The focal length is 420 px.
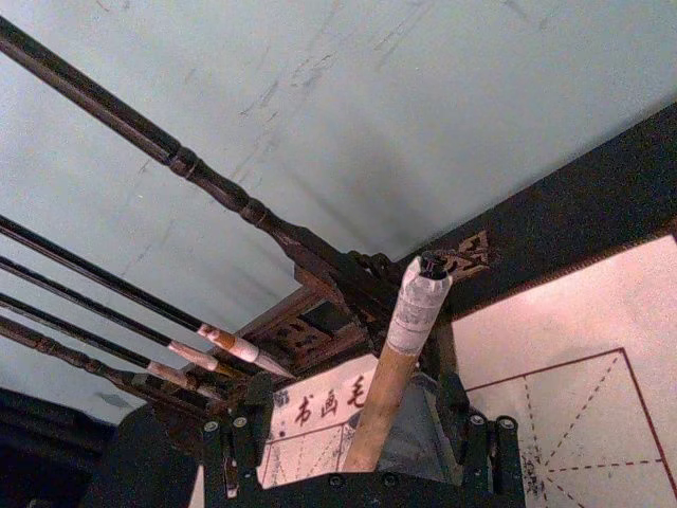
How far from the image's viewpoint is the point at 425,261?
13.1cm

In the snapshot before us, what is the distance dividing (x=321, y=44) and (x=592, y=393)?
24.5cm

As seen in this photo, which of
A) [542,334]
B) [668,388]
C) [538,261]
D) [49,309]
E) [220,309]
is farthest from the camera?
[49,309]

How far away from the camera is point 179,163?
19.2cm

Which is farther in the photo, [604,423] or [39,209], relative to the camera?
[39,209]

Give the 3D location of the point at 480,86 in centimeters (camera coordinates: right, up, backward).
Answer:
(9.3, 10.8, -26.5)

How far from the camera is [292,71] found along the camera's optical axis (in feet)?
0.90

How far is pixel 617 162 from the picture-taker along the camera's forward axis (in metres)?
0.26

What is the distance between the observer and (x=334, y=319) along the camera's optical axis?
0.955ft

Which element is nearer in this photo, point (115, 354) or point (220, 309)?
point (115, 354)

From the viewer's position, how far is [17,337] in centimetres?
32.8

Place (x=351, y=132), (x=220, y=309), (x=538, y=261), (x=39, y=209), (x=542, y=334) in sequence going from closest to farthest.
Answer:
(x=542, y=334) → (x=538, y=261) → (x=351, y=132) → (x=39, y=209) → (x=220, y=309)

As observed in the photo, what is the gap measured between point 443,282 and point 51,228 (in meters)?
0.45

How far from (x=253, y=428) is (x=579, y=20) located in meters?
0.27

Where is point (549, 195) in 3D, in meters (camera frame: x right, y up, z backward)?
(0.148, 0.041, -0.287)

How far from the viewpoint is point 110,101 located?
17.7 cm

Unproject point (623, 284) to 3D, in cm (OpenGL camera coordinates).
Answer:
(14.8, -1.5, -21.3)

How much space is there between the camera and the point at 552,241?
0.864ft

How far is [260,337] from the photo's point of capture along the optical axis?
28.9 cm

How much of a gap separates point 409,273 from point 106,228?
384 mm

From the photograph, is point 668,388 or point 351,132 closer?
point 668,388

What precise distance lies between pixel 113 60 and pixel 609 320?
1.121 feet

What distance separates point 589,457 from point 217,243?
342 mm
